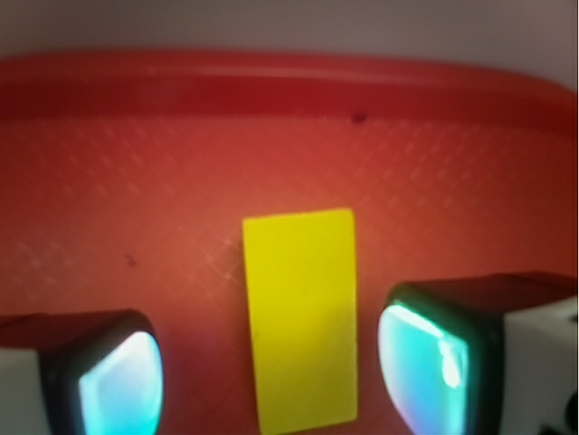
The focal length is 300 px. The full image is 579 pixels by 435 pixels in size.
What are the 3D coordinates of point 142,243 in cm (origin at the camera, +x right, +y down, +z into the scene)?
(-4.7, 0.8, 10.6)

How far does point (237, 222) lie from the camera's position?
110 millimetres

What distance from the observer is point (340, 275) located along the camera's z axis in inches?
3.68

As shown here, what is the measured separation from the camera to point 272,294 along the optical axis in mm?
91

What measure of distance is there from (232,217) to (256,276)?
0.028m

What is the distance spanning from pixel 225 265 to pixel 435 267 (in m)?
0.083

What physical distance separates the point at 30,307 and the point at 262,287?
0.275 feet

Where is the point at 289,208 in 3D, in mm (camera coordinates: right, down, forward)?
(5, -5, 113)

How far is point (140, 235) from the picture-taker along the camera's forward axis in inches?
4.17

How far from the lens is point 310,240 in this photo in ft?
0.302

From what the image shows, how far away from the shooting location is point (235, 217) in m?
0.110

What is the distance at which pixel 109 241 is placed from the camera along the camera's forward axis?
104mm

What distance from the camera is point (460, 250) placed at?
0.393 feet

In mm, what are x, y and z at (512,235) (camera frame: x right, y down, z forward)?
(103, 6, 123)

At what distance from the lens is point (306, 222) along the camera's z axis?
92mm
